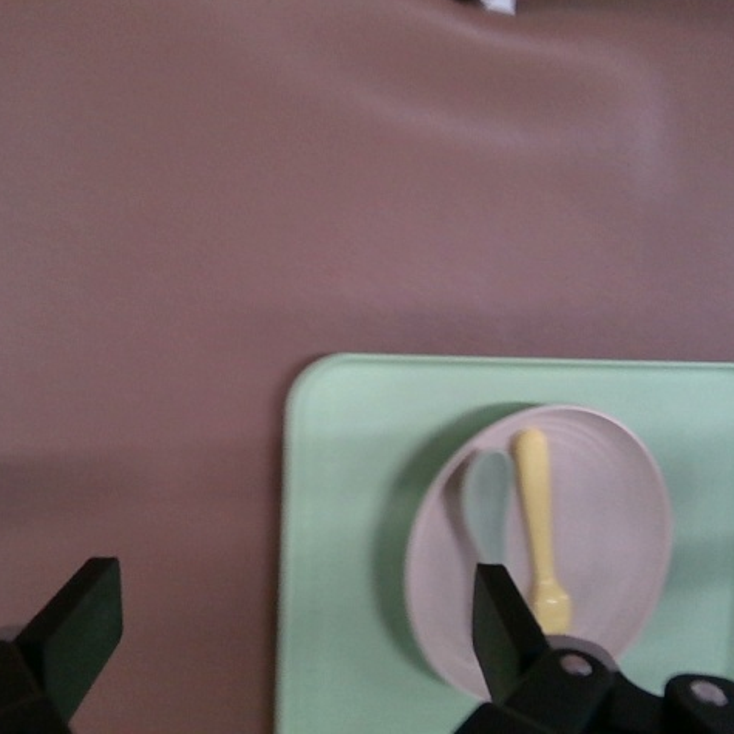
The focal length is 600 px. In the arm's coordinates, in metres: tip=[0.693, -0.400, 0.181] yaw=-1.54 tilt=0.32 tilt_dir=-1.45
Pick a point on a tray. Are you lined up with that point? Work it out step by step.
Tray: at (373, 421)
Spot straight below the gripper: (218, 464)
Error right in the image ~ 0.091 m
Error up in the image ~ 0.020 m
Image right, in the arm's axes = (cos(yaw), sin(yaw)) = (cos(-1.54), sin(-1.54)) = (0.031, -1.000)
Image up, in the arm's axes = (-sin(yaw), cos(yaw)) = (1.000, 0.031)
Move = error right * image right + error up * image up = 0.091 * (0.031, -1.000) + 0.020 * (1.000, 0.031) = (0.023, -0.090) m
New position = tip + move = (0.693, -0.400) + (0.023, -0.090) = (0.716, -0.490) m
Length of the move = sqrt(0.023**2 + (-0.090)**2) = 0.093 m
Lined up (within 0.02 m)? 0.093 >= 0.02, so no
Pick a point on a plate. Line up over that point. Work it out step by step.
Plate: at (606, 482)
Spot straight below the gripper: (218, 464)
Error right in the image ~ 0.253 m
Error up in the image ~ -0.032 m
Image right, in the arm's axes = (cos(yaw), sin(yaw)) = (cos(-1.54), sin(-1.54)) = (0.031, -1.000)
Image up, in the arm's axes = (-sin(yaw), cos(yaw)) = (1.000, 0.031)
Move = error right * image right + error up * image up = 0.253 * (0.031, -1.000) + (-0.032) * (1.000, 0.031) = (-0.024, -0.254) m
New position = tip + move = (0.693, -0.400) + (-0.024, -0.254) = (0.669, -0.654) m
Length of the move = sqrt((-0.024)**2 + (-0.254)**2) = 0.255 m
Lined up before moving (within 0.02 m)? 0.255 >= 0.02, so no
